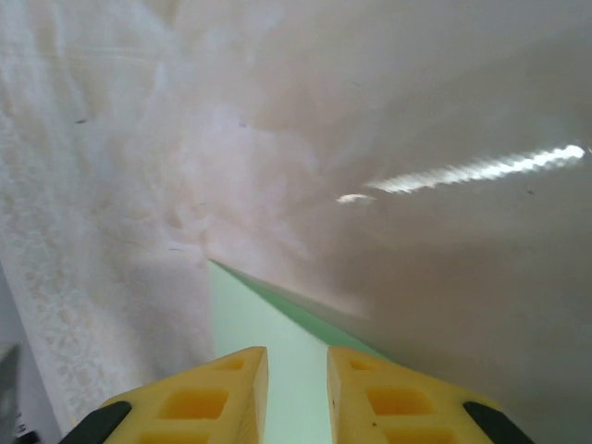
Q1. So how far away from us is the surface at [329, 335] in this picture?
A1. 4.3 inches

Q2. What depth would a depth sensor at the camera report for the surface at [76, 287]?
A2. 11.2 inches

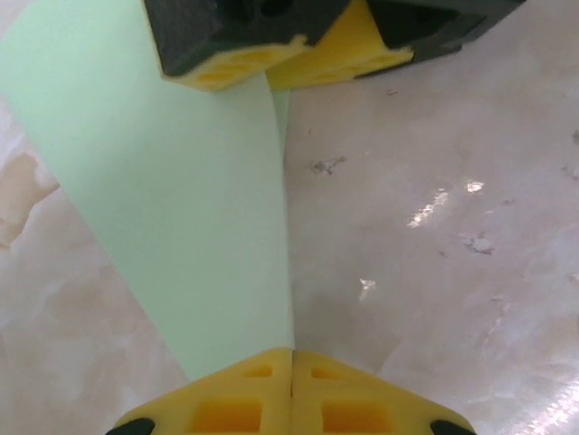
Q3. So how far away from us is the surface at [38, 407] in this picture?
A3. 6.7 inches

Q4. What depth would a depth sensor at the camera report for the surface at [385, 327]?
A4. 5.6 inches

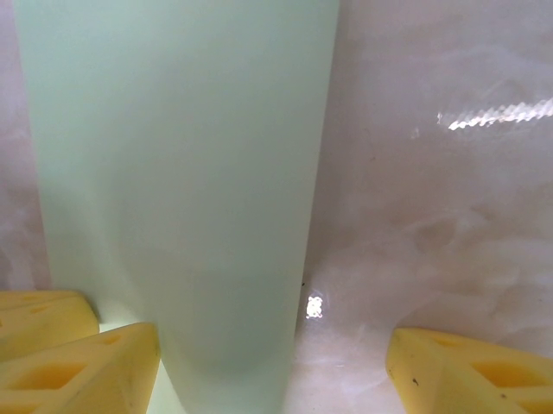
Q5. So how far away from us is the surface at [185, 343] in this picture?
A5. 4.1 inches

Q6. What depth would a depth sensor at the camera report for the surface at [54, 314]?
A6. 3.6 inches

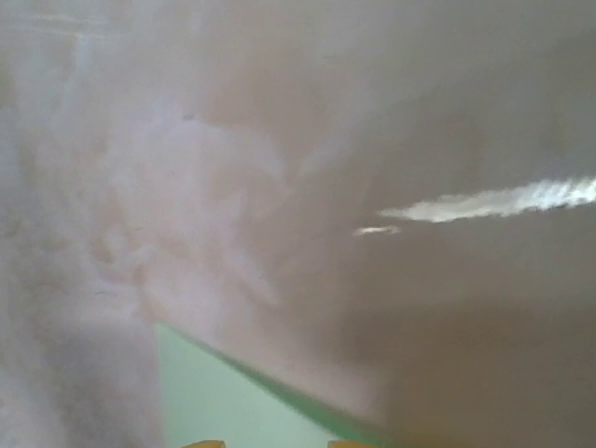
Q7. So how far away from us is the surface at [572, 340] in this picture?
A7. 2.8 inches

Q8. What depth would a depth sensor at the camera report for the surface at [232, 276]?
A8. 4.7 inches

